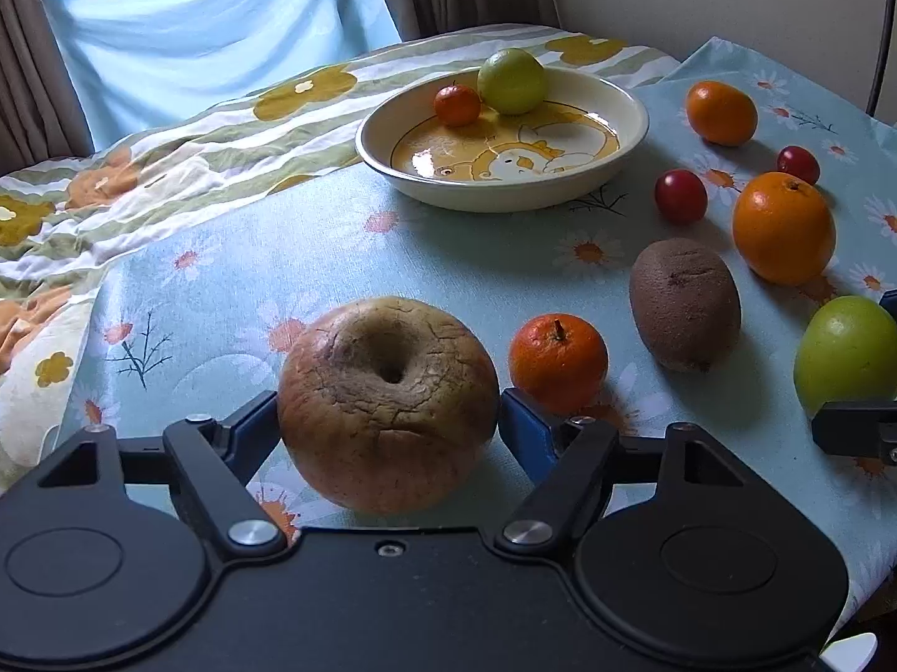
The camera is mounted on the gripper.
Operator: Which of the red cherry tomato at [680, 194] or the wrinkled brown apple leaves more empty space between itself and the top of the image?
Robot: the wrinkled brown apple
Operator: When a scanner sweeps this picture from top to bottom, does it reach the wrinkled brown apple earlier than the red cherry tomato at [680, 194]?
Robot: no
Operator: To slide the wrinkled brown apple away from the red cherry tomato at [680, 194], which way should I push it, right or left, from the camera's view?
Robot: left
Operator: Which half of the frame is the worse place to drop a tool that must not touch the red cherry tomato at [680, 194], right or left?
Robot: right
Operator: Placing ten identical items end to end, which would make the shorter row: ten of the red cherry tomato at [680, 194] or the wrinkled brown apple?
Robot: the red cherry tomato
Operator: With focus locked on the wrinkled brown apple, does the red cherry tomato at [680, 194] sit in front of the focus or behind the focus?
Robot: behind the focus
